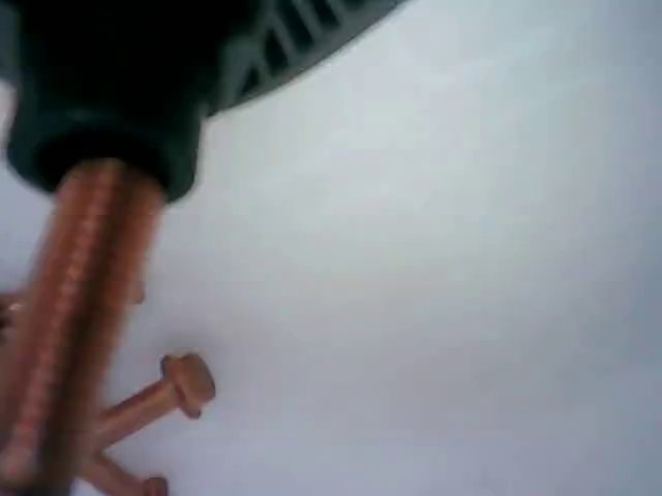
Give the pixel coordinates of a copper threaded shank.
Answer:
(78,311)

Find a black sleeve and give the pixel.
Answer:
[94,103]

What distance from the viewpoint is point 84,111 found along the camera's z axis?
5.3cm
